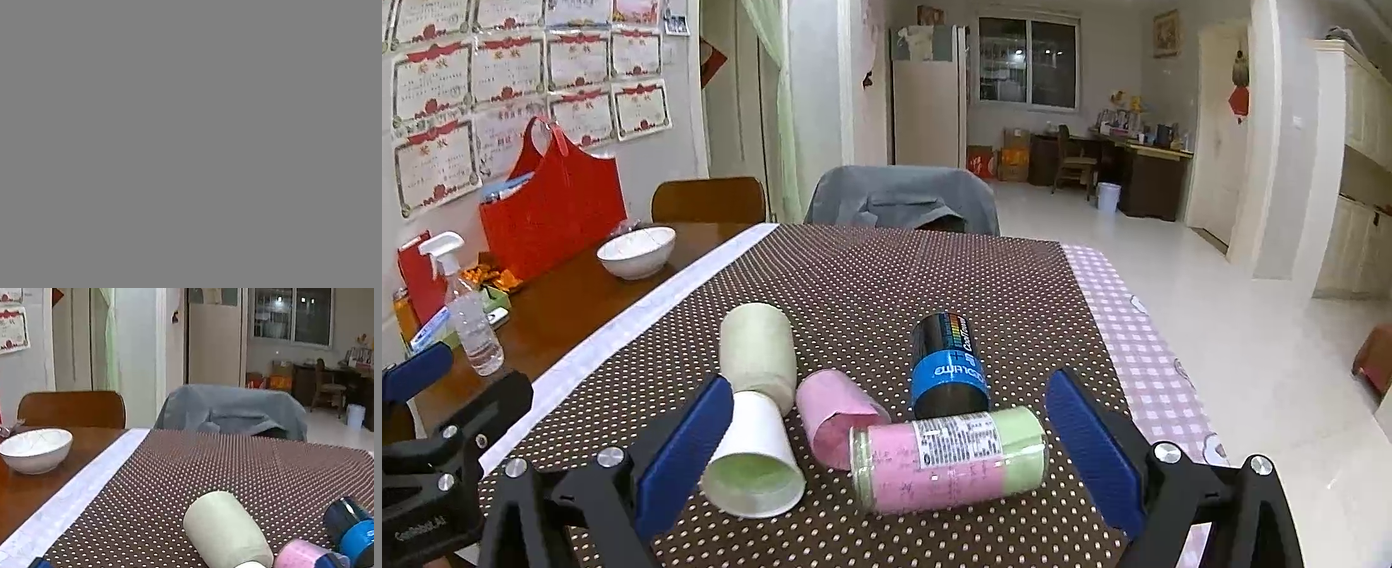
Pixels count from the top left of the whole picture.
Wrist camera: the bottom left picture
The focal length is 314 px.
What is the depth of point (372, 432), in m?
3.486
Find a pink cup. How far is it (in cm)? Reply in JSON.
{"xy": [298, 567], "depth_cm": 29.8}
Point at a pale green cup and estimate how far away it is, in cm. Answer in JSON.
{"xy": [226, 534], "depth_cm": 33.2}
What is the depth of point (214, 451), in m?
0.717
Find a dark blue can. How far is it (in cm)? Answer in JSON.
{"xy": [358, 532], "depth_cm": 33.2}
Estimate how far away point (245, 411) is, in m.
1.029
